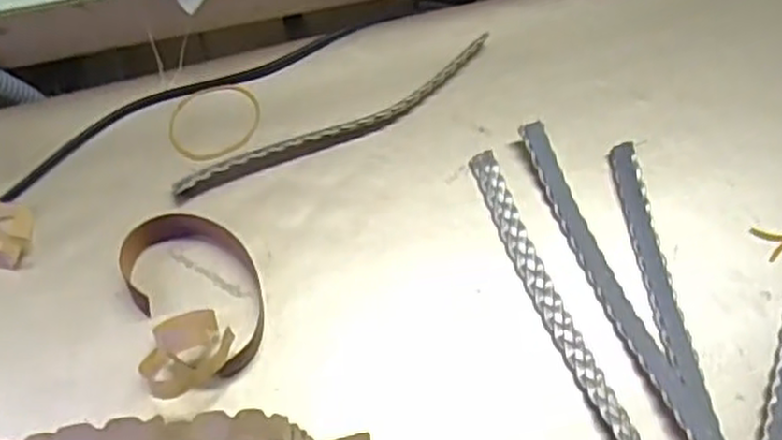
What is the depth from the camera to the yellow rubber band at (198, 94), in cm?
38.4
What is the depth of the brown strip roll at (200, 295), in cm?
32.7
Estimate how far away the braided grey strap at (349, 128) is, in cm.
38.6
